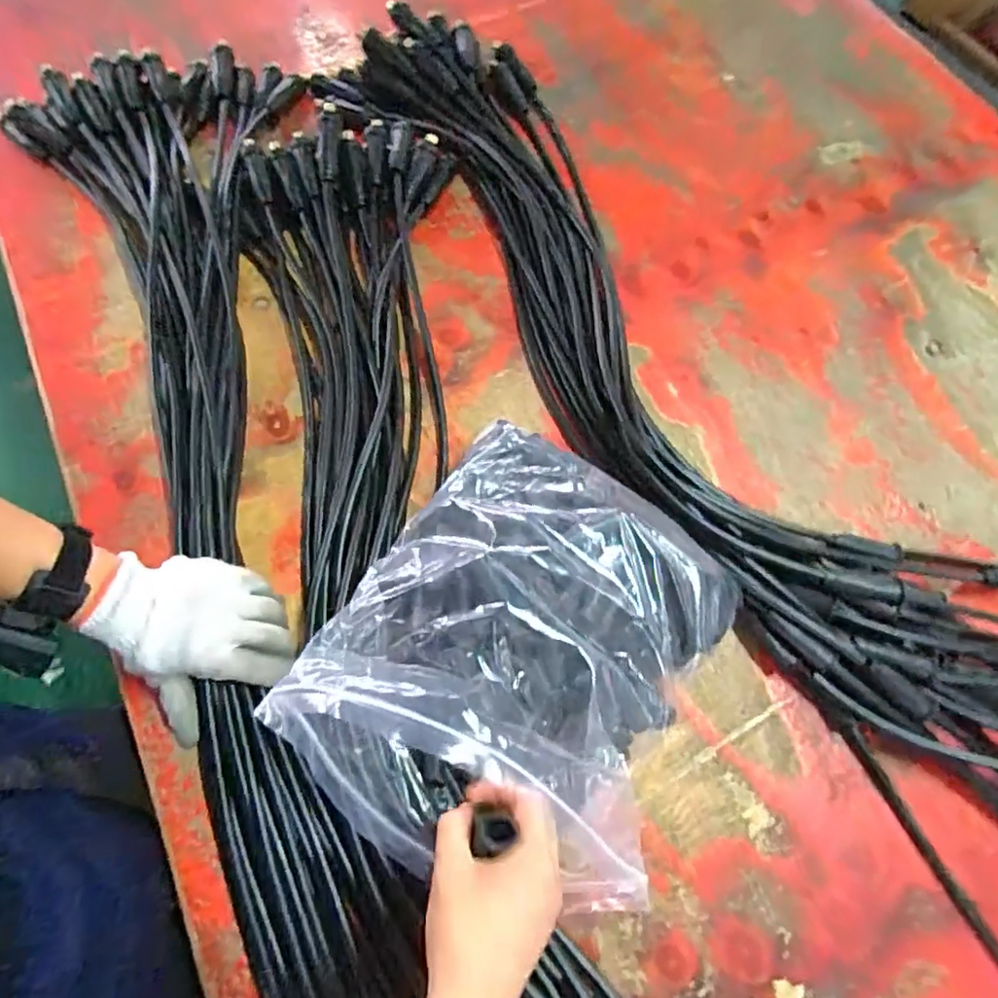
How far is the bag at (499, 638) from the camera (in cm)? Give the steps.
Edge pixels: (676, 524), (401, 865)
True size ≈ 31.4 cm
Size in pixels = √((676 − 401)² + (865 − 524)²) = 438 px
Focal length ≈ 590 px
Depth = focal length × true size ÷ size in pixels = 590 × 31.4 ÷ 438 = 42.3 cm
